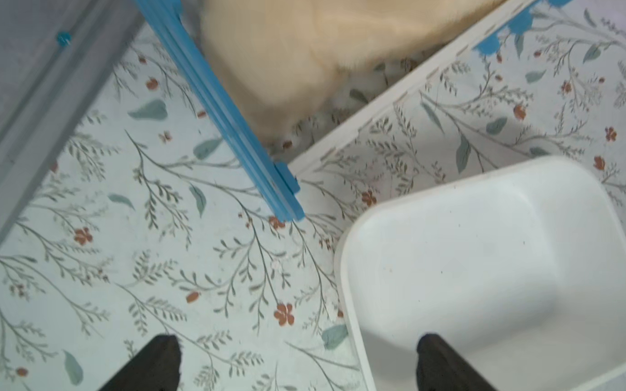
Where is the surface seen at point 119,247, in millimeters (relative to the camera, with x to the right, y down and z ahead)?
(-162, 40, 254)

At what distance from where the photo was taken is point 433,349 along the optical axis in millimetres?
88

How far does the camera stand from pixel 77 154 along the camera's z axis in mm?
257

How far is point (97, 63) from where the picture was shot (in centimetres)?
27.0

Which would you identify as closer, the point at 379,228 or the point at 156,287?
the point at 156,287

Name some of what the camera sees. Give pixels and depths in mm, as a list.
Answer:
- box [501,247]: 309 mm
- desktop [151,267]: 257 mm

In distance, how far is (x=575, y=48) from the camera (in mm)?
355

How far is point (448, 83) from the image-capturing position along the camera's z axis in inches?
12.73

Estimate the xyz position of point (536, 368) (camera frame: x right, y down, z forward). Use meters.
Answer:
(0.187, 0.135, 0.269)

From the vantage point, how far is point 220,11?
0.212 m

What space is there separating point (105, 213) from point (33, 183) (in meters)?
0.062

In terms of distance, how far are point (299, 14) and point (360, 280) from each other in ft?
0.694

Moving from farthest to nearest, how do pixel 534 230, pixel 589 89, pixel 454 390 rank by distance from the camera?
pixel 589 89 > pixel 534 230 > pixel 454 390

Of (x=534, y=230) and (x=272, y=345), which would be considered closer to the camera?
(x=272, y=345)

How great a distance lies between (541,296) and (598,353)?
0.052m

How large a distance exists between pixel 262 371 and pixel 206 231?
4.70 inches

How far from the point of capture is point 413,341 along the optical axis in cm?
28.5

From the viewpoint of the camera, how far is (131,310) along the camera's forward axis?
0.821 feet
